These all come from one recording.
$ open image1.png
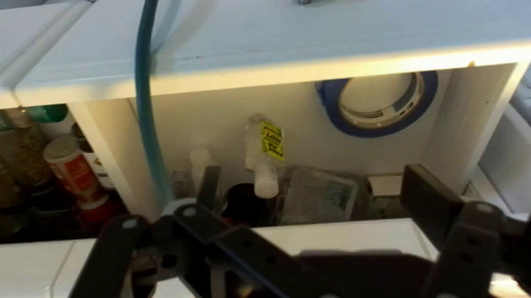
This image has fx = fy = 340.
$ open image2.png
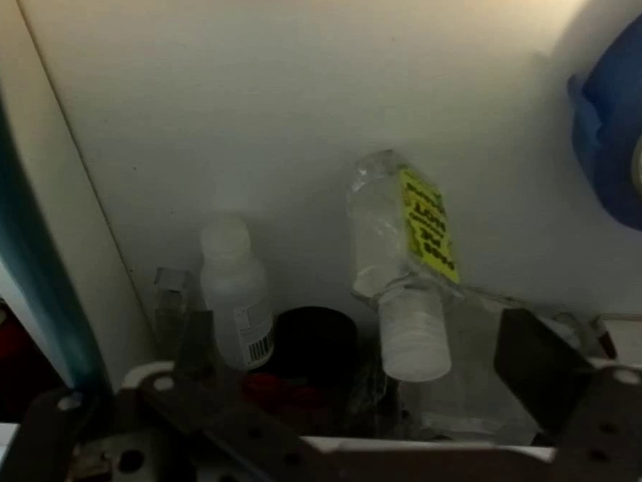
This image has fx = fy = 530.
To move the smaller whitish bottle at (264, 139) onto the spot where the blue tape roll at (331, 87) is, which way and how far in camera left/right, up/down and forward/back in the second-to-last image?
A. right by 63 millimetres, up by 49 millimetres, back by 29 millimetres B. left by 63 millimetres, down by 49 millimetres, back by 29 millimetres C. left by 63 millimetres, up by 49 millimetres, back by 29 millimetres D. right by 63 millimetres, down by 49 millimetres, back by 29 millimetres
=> A.
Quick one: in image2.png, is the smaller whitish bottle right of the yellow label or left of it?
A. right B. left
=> B.
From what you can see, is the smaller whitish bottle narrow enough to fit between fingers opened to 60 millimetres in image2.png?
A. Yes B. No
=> A.
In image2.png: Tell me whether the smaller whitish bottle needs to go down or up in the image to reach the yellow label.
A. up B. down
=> A.
